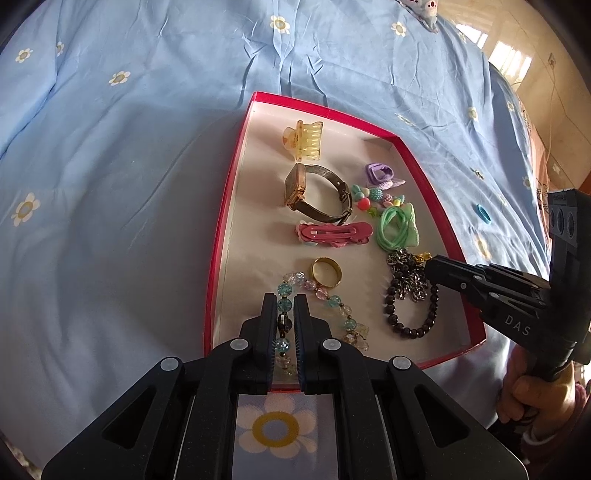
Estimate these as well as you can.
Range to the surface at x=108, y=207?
14.6 cm
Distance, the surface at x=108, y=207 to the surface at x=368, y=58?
56.2 cm
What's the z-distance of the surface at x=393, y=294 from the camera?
15.2 cm
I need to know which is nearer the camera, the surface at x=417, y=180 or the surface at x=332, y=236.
the surface at x=332, y=236
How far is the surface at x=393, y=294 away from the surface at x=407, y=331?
3.0 cm
